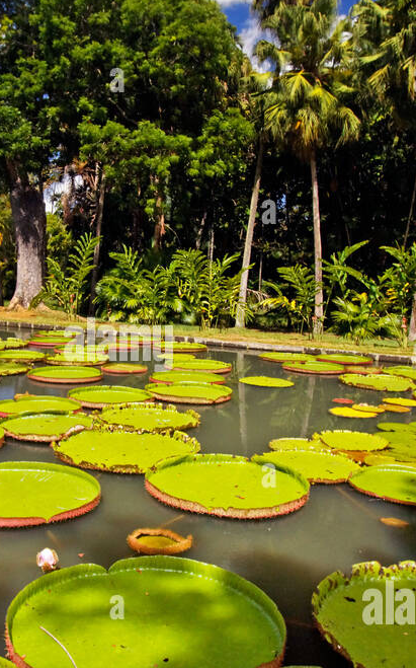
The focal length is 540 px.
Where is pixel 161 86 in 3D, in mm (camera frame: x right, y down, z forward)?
(-1309, -6159, 14353)

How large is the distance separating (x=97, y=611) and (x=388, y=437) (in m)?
3.38

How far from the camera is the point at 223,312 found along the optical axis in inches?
521

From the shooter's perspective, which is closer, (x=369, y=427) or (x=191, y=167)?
(x=369, y=427)

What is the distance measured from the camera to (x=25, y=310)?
15.1 m

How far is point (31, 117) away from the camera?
14.2 meters

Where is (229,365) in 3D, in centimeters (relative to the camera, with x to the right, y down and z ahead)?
(26, 50, 813)

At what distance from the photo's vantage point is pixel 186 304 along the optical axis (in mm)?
13365

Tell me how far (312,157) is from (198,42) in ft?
13.2

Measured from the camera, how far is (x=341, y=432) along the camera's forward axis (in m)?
4.69

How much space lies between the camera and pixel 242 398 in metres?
6.32

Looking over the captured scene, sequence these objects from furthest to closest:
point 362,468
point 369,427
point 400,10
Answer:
point 400,10 > point 369,427 > point 362,468

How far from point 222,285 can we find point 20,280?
6.28 metres

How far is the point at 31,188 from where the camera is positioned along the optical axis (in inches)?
617

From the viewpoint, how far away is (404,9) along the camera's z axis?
13.1 m

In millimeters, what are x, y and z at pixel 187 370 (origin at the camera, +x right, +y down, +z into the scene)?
(-315, 527, 7369)

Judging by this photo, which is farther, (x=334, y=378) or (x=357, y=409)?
(x=334, y=378)

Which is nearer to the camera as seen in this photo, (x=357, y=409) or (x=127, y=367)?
(x=357, y=409)

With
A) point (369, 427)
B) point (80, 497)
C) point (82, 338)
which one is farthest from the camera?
point (82, 338)

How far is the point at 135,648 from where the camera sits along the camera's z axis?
178 cm

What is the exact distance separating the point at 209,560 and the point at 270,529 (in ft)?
1.75

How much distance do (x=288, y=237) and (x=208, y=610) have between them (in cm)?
1980

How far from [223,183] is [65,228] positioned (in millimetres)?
7687
